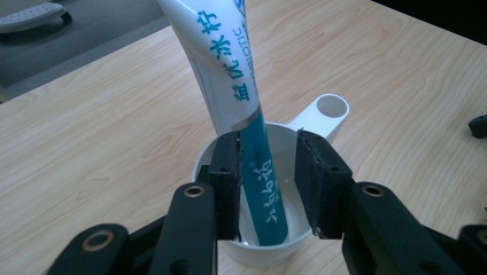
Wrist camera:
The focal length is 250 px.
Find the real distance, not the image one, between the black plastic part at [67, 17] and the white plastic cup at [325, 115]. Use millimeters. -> It comes to 1876 millimeters.
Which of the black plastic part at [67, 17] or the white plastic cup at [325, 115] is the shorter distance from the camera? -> The white plastic cup is the nearer one.
